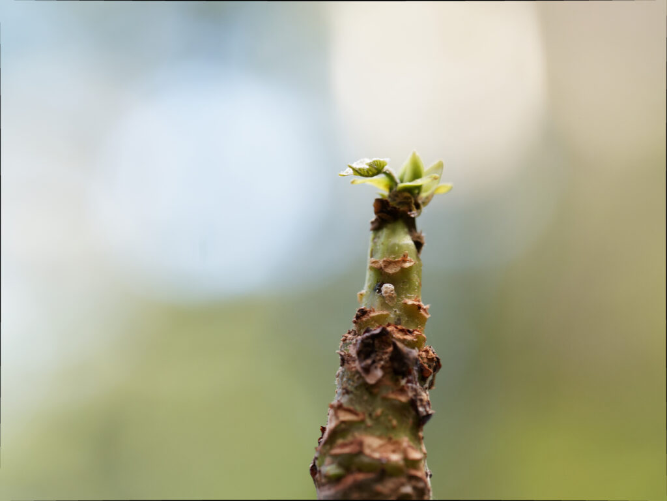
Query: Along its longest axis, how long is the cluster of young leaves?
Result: 2.0 cm
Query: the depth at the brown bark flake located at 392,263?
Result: 10.4 cm
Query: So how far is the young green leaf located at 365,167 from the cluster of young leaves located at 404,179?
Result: 1.1 cm
